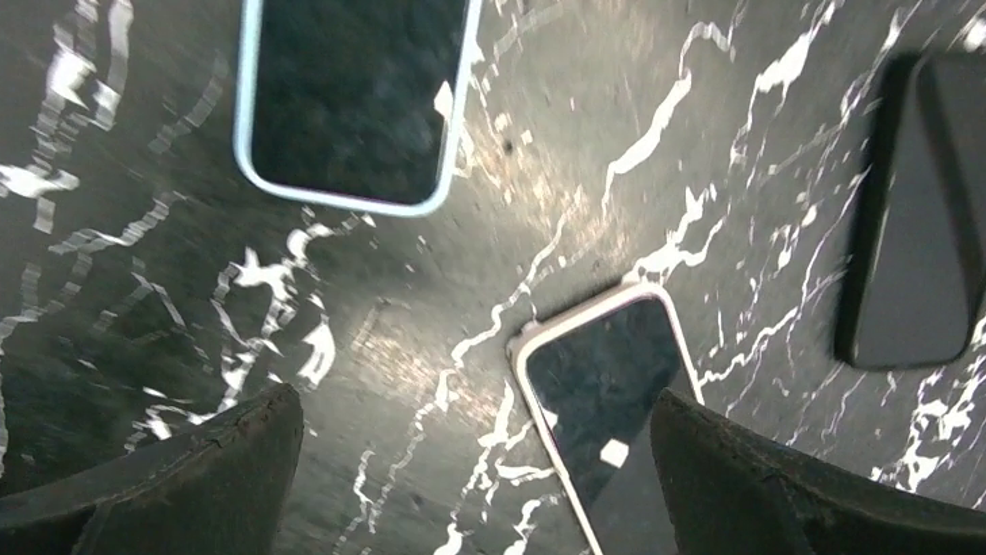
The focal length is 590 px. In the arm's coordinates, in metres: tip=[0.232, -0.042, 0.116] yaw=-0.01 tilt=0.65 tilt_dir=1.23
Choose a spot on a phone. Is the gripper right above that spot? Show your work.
Phone: pixel (954, 118)
Spot straight below the gripper: (419, 309)
Error right in the picture ≈ 0.243 m
Error up in the picture ≈ 0.079 m
Picture right, in the arm's axes = (cos(yaw), sin(yaw)) = (cos(-0.01), sin(-0.01)) = (1.000, -0.010)
Picture up, in the arm's axes = (-sin(yaw), cos(yaw)) = (0.010, 1.000)
Move = error right × picture right + error up × picture up = 0.243 × (1.000, -0.010) + 0.079 × (0.010, 1.000) = (0.244, 0.077) m
Target = tip + move = (0.232, -0.042) + (0.244, 0.077) = (0.476, 0.035) m
Length of the move = √(0.244² + 0.077²) = 0.256 m
Lined up (within 0.02 m)? 0.256 ≥ 0.02, so no
